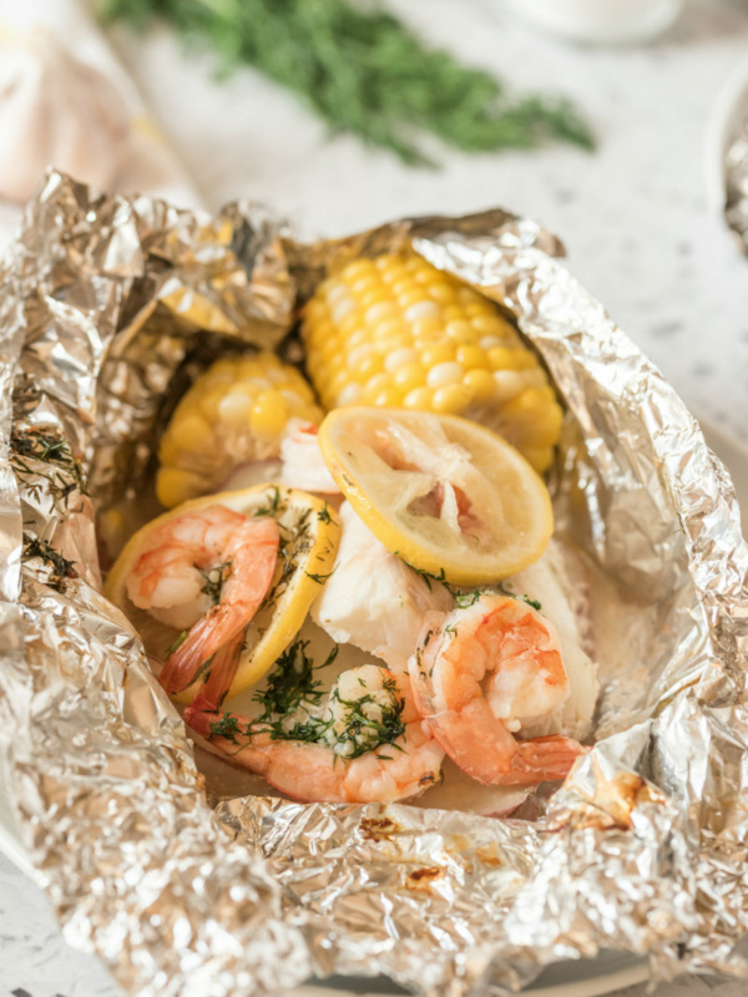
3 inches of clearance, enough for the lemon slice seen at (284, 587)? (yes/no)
Yes
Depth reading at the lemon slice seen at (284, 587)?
The estimated depth of the lemon slice seen at (284, 587) from the camera is 13.4 inches.
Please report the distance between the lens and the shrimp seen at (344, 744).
The camera is separated from the shrimp seen at (344, 744) by 12.7 inches.
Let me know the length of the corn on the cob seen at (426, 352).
The longest side of the corn on the cob seen at (426, 352) is approximately 2.8 inches.
